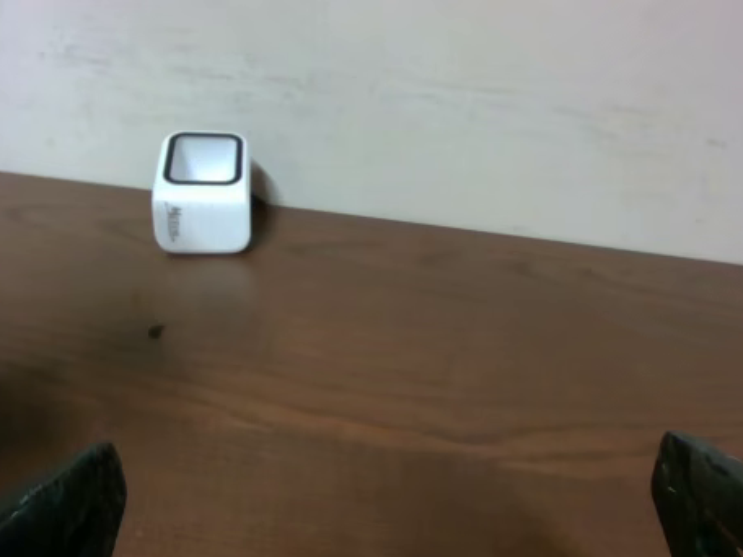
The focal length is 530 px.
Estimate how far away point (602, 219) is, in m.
0.566
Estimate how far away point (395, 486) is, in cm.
29.7
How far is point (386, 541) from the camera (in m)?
0.267
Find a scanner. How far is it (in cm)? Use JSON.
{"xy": [202, 192], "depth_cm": 47.1}
